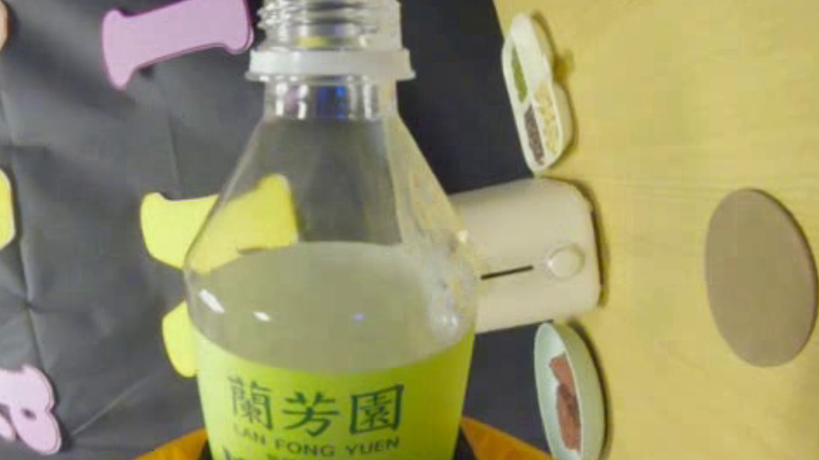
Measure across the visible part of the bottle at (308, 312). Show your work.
Real size ≈ 5.3 cm
Endpoints: (195, 328), (475, 291)
Size in the image = √((475 − 195)² + (328 − 291)²) = 282 px
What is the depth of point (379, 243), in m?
0.10
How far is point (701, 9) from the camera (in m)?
0.27
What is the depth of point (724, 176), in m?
0.30
